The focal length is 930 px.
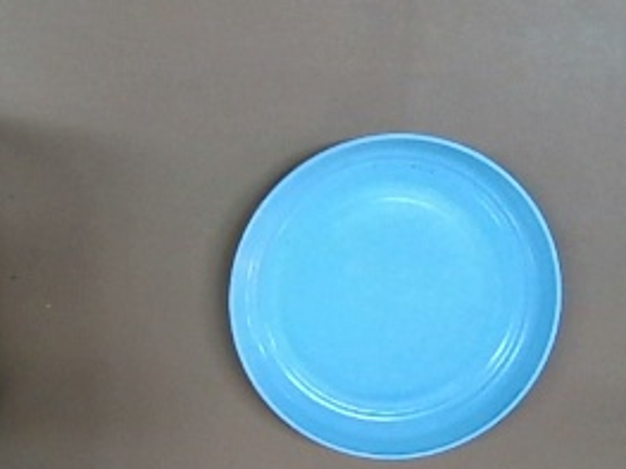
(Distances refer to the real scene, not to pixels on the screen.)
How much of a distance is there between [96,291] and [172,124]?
112mm

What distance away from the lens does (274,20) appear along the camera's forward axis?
1.786 ft

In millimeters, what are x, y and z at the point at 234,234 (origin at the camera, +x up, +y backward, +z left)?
(0, -561, 49)

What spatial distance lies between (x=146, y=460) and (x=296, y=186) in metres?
0.200

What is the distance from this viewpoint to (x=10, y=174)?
0.544 m

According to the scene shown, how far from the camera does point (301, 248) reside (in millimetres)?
558

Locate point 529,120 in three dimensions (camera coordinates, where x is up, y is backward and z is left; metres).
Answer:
(0.068, -0.566, -0.129)

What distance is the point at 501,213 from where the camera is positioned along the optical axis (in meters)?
0.560

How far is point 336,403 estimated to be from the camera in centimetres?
57.2

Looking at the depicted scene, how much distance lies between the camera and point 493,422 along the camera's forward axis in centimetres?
56.9

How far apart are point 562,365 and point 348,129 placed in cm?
20.2

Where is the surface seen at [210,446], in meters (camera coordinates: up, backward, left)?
(-0.135, -0.580, 0.066)

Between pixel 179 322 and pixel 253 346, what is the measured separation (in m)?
0.050

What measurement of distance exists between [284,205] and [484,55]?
0.148m

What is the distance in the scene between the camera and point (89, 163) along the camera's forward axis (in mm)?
547

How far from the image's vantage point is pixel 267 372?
1.834ft

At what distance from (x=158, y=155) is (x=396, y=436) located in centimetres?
22.5

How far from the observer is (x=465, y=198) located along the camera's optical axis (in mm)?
560
